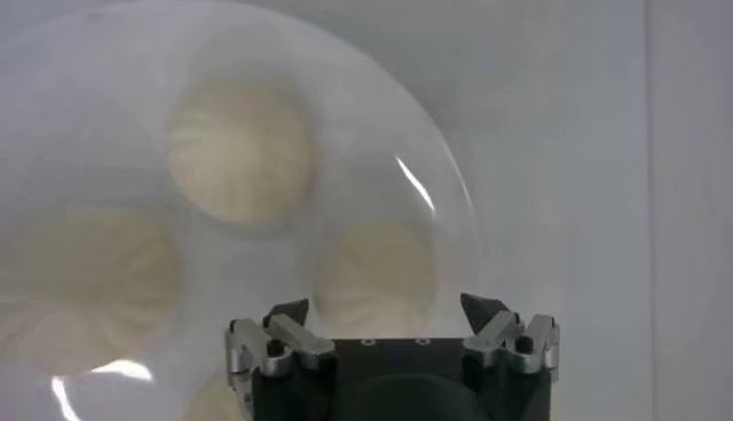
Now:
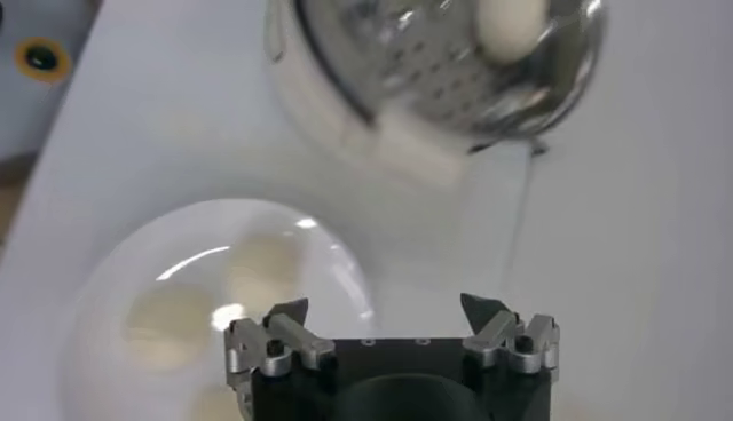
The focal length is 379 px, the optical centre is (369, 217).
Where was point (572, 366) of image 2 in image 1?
out of view
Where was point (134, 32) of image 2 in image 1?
out of view
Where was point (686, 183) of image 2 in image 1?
out of view
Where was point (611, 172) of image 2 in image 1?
out of view
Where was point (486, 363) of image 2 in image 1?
on the gripper
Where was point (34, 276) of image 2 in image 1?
out of view
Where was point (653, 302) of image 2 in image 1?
out of view
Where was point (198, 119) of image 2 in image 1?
out of view
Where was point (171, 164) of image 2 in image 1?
out of view
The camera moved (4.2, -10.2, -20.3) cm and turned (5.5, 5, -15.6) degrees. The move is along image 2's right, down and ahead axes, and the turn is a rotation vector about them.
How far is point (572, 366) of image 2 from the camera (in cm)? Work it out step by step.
Same point in image 1: out of view, so can't triangulate
Estimated depth: about 46.2 cm
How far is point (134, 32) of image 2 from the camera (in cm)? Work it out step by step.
Same point in image 1: out of view, so can't triangulate
Estimated depth: about 38.2 cm
